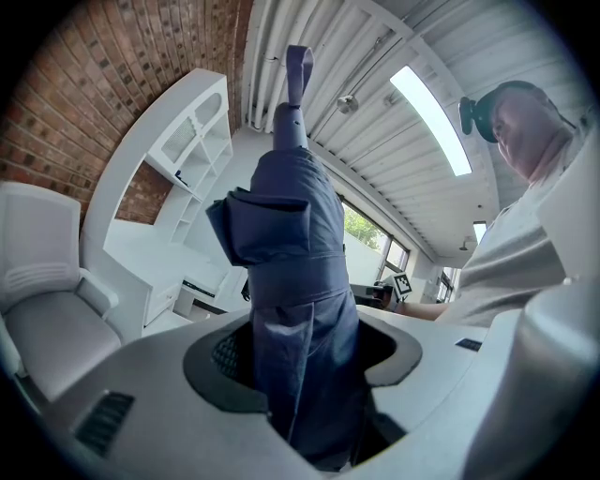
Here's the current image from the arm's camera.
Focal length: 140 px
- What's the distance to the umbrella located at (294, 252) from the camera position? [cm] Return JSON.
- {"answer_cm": 7.5}
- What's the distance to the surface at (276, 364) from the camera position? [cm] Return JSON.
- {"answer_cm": 6.1}
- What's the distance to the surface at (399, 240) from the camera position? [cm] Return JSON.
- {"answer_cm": 301.5}
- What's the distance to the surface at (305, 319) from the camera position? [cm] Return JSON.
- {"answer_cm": 6.9}
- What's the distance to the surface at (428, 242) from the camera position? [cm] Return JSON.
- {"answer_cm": 292.9}
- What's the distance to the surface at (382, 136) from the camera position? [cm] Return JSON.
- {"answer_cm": 138.1}
